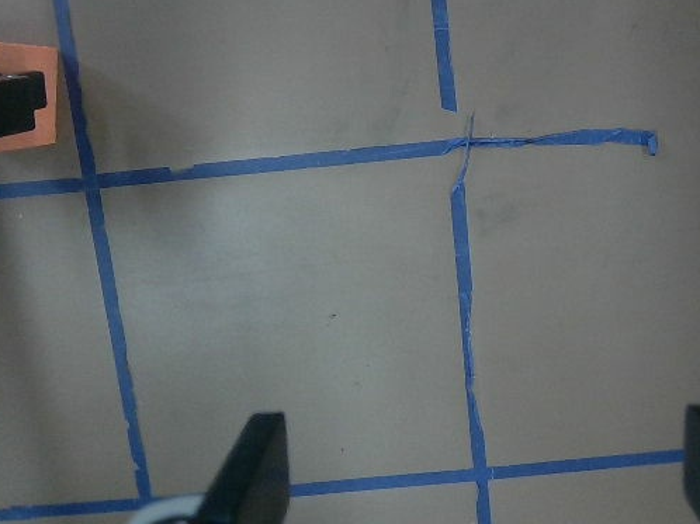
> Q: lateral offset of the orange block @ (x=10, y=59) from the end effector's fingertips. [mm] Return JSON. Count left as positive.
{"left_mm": 259}
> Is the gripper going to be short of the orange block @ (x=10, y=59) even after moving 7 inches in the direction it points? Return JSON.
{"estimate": true}
